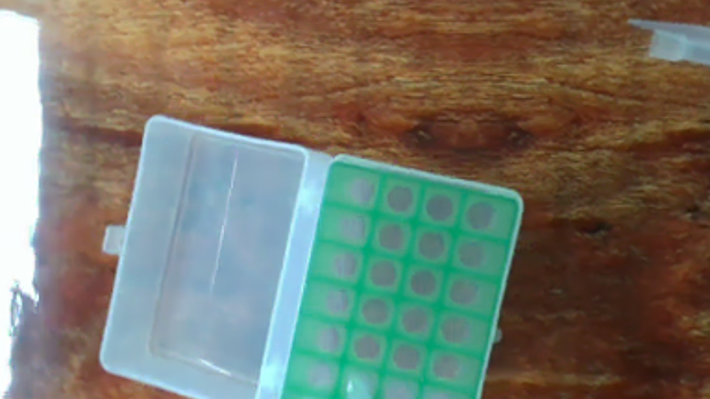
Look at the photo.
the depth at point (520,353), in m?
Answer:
0.489 meters
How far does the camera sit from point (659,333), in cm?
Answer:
48.3 centimeters
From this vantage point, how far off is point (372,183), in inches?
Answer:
14.2 inches
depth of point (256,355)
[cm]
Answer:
49.6 centimeters
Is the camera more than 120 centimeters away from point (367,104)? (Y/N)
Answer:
N
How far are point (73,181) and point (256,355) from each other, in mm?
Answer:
150 millimeters
